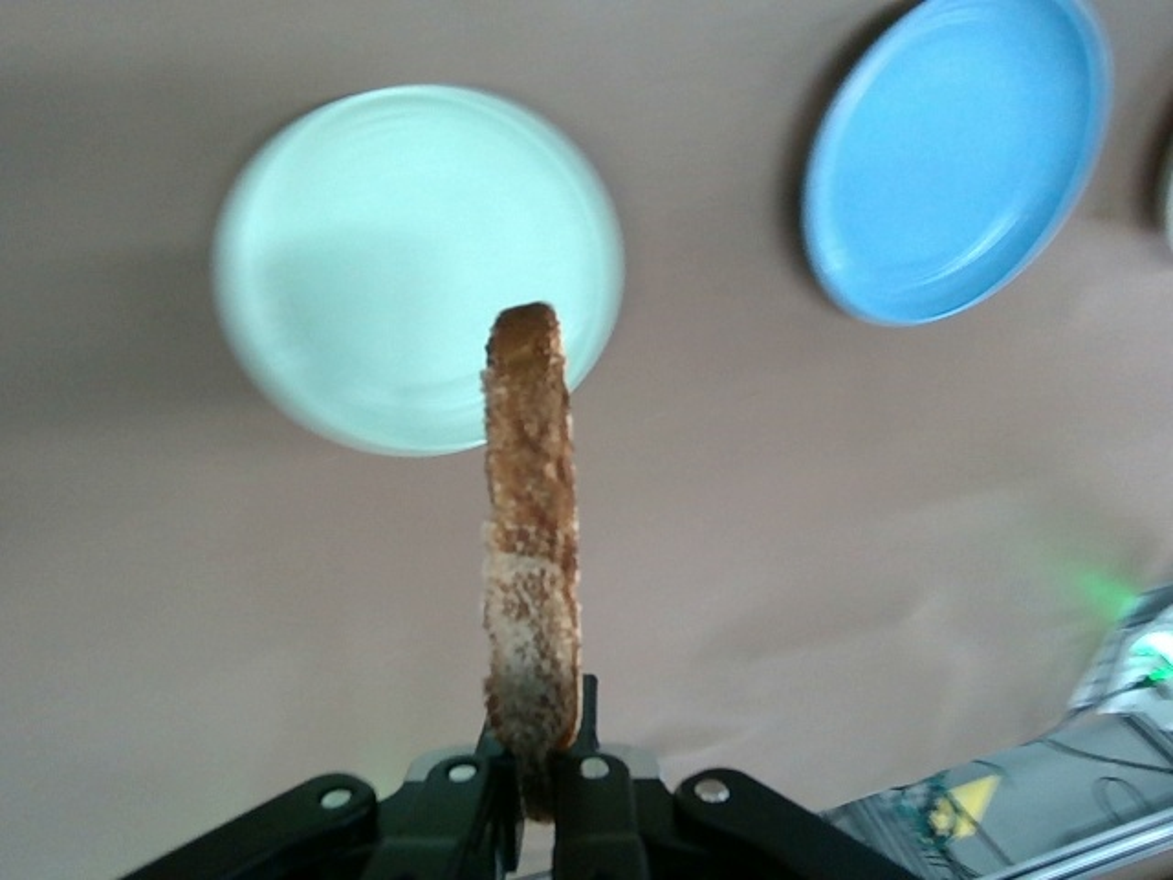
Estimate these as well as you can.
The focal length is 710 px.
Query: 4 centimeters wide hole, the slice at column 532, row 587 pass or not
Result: yes
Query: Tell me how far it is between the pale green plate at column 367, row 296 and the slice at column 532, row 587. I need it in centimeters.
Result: 30.4
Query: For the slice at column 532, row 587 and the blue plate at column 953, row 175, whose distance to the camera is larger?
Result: blue plate
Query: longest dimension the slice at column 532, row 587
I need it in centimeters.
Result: 8.9
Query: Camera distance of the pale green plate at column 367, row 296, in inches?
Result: 15.2
